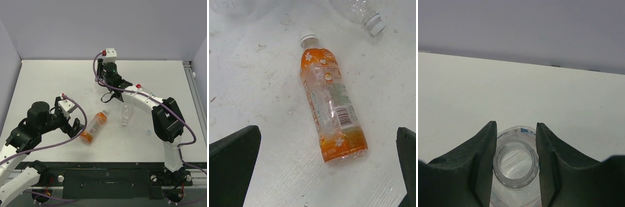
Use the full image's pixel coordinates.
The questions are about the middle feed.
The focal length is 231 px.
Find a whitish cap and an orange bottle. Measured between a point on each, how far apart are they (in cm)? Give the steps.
Whitish cap: pixel (375, 23), depth ≈ 40.4 cm
Orange bottle: pixel (332, 111), depth ≈ 32.6 cm
Gap across the image ≈ 16.9 cm
Depth gap = 40.4 − 32.6 = 7.8 cm
Straight-line distance = √(gap across the image² + depth gap²) = √(16.9² + 7.8²) = 18.6 cm
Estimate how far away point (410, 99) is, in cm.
39.1
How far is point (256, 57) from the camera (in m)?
0.416
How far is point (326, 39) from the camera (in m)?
0.423
